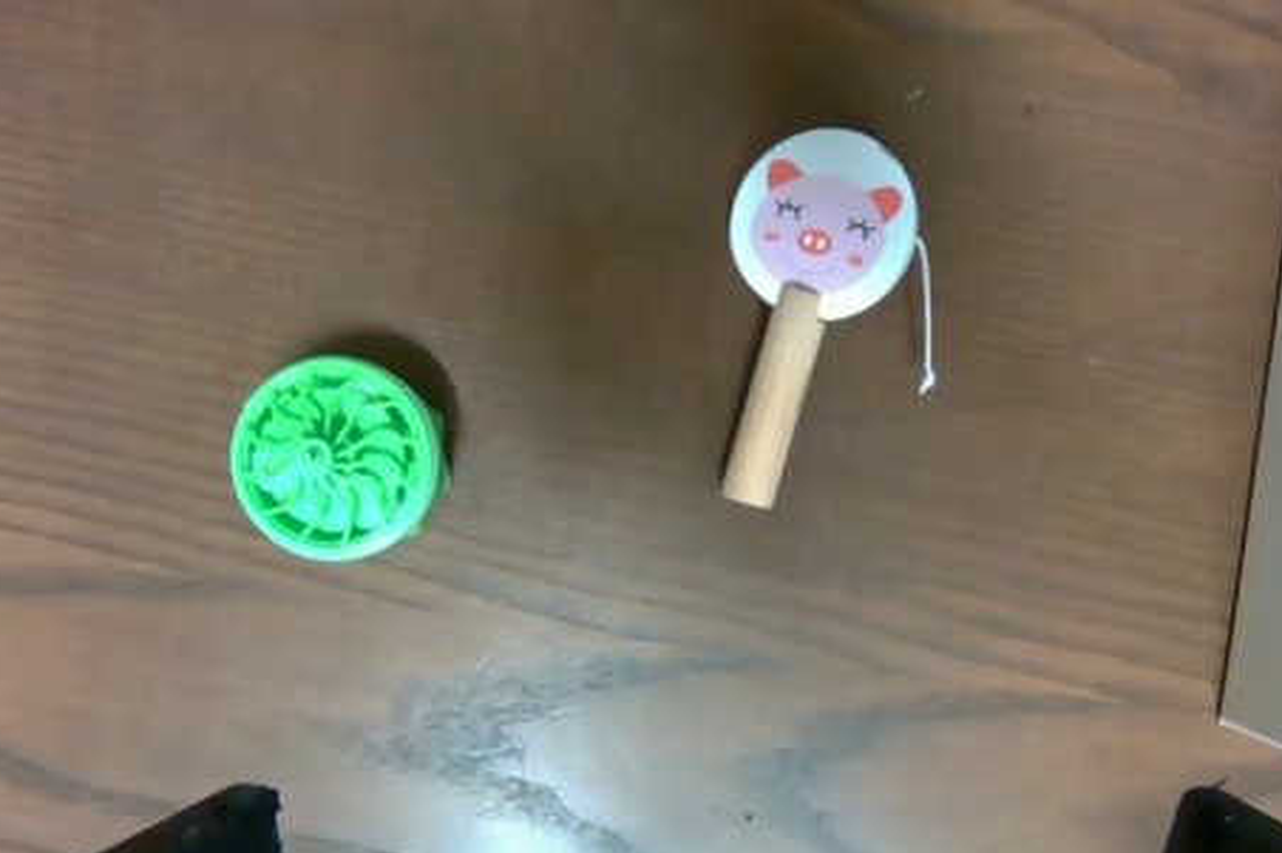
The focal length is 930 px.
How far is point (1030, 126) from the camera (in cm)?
26.4
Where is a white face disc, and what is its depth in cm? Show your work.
Location: (826, 199)
Edge pixels: (739, 195), (913, 247)
Apparent size = √((913 - 739)² + (247 - 195)²) = 182 px
Physical size ≈ 4.9 cm
Depth = focal length × physical size / apparent size = 930 × 4.9 / 182 = 25.0 cm
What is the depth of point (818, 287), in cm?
24.2
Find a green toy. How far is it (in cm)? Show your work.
Location: (341, 471)
Edge pixels: (231, 459), (443, 459)
Apparent size = 443 - 231 = 212 px
Physical size ≈ 5.3 cm
Depth = focal length × physical size / apparent size = 930 × 5.3 / 212 = 23.2 cm
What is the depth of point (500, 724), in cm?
26.1
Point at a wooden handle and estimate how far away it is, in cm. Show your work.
Location: (795, 327)
Edge pixels: (744, 504), (806, 289)
Apparent size = √((806 - 744)² + (504 - 289)²) = 224 px
Physical size ≈ 5.9 cm
Depth = focal length × physical size / apparent size = 930 × 5.9 / 224 = 24.5 cm
